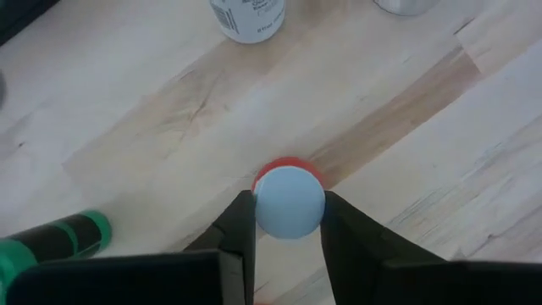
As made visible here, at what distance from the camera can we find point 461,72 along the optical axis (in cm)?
19.2

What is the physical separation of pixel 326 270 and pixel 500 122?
16.3cm

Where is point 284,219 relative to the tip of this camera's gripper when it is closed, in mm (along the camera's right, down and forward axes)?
(-6, 2, -16)

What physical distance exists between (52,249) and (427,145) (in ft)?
0.796

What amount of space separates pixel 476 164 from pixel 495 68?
69 mm

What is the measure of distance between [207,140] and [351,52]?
4.68 inches

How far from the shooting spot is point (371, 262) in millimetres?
63

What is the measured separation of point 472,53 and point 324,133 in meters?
0.118

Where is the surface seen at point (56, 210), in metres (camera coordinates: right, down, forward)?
(-0.155, 0.039, 0.195)

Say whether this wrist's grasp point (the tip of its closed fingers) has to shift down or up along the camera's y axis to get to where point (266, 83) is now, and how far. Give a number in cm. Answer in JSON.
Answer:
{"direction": "up", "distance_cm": 7.0}

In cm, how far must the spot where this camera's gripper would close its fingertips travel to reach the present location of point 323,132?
9.6

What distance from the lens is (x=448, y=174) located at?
0.638 ft

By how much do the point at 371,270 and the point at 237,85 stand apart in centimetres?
15.8

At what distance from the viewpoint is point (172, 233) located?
7.69 inches

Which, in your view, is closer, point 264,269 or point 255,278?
point 255,278

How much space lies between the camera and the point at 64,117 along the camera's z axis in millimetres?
193

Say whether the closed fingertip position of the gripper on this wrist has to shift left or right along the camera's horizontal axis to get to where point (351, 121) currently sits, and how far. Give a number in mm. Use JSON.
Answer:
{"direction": "right", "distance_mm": 45}

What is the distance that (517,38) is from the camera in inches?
7.51

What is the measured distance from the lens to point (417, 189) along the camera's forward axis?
195 mm

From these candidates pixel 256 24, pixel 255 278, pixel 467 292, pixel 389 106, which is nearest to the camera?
pixel 467 292

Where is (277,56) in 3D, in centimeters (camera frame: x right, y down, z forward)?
(0.3, -7.0, 19.3)

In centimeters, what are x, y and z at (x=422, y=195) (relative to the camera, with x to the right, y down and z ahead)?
(10.7, 2.8, 19.5)

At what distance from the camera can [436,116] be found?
0.634 feet

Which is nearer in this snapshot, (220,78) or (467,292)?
(467,292)

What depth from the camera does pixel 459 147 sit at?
0.636 ft

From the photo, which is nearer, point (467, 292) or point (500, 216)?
point (467, 292)

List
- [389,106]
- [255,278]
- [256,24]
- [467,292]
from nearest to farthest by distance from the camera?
[467,292], [255,278], [256,24], [389,106]
